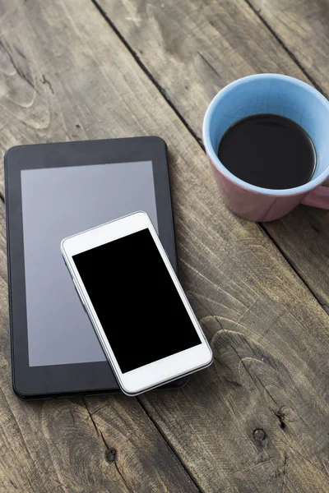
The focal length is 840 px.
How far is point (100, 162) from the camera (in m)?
0.625
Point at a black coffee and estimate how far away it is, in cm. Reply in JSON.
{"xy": [268, 152], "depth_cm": 58.4}
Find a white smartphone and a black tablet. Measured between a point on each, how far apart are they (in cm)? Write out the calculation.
White smartphone: pixel (135, 304), depth ≈ 58.8 cm
Black tablet: pixel (39, 263), depth ≈ 61.1 cm
Gap in the image plane ≈ 7.6 cm
Depth gap = 61.1 − 58.8 = 2.3 cm
Straight-line distance = √(gap in the image plane² + depth gap²) = √(7.6² + 2.3²) = 7.9 cm
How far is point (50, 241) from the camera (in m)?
0.614
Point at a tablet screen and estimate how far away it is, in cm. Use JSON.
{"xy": [44, 256], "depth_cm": 61.2}
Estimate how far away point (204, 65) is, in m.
0.644
